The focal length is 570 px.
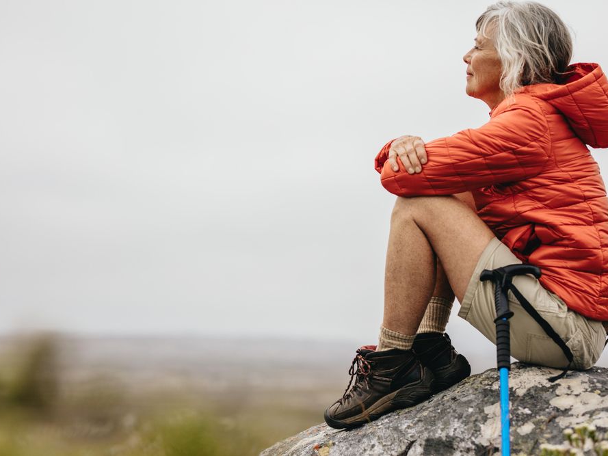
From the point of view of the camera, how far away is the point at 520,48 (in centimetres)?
312

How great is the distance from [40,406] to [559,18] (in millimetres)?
11643

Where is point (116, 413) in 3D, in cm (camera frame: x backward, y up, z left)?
(-1037, -335, 339)

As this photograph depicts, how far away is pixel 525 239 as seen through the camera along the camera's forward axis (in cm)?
291

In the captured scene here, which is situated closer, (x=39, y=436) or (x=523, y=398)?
(x=523, y=398)

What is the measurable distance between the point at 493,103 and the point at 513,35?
0.44 metres

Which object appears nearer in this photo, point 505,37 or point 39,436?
point 505,37

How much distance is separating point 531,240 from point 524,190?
0.26 m

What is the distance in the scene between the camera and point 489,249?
2819 mm

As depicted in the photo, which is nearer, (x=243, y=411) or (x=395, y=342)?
(x=395, y=342)

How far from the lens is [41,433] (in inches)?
325

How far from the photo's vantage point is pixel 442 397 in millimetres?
3108

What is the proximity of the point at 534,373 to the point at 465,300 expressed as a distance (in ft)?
1.86

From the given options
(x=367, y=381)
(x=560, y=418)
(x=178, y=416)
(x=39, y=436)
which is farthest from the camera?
(x=39, y=436)

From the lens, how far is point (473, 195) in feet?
10.4

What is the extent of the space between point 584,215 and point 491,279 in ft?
1.88

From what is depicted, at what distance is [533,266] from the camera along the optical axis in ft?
9.08

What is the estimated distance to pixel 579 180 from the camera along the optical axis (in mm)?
2880

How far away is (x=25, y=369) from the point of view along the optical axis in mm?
11644

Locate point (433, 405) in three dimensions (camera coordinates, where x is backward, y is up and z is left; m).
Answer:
(-3.05, -0.95, -0.70)

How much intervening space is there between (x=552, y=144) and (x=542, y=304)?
0.81m

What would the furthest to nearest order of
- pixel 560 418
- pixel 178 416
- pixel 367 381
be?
pixel 178 416 > pixel 367 381 > pixel 560 418

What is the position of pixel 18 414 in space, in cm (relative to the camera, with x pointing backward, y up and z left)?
(-1064, -346, 529)
